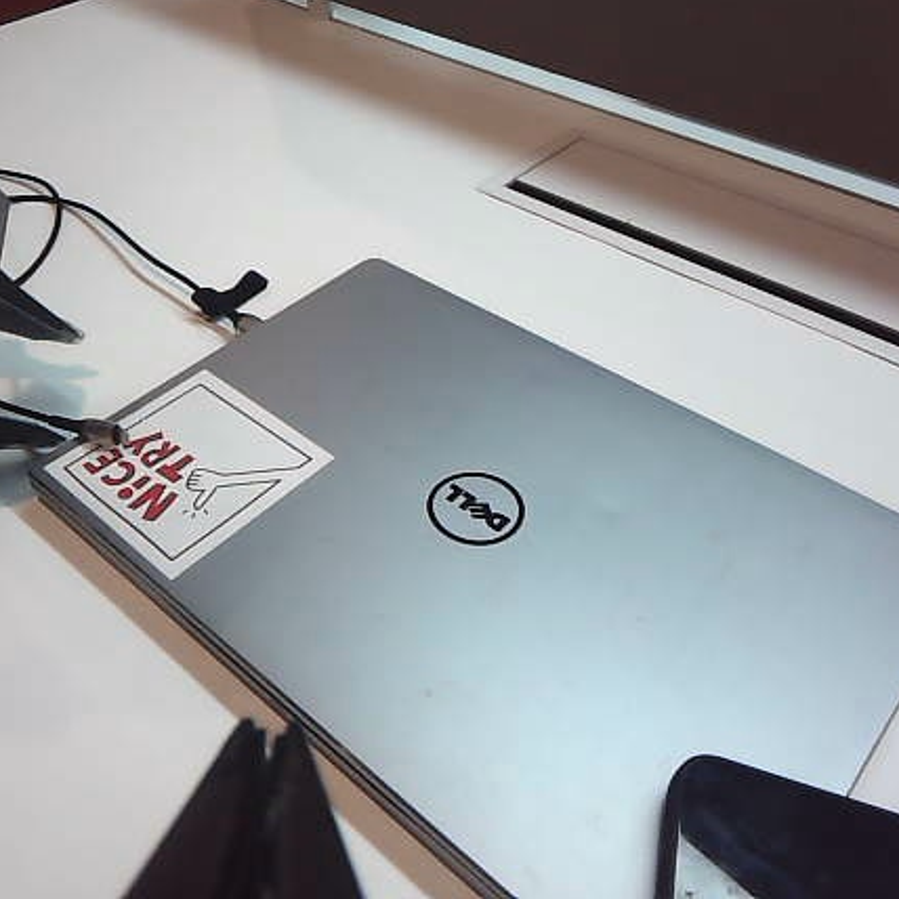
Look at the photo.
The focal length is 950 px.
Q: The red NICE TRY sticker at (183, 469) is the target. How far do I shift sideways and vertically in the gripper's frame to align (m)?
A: left by 0.075, down by 0.164
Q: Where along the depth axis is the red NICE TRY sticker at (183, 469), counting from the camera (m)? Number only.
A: 0.414
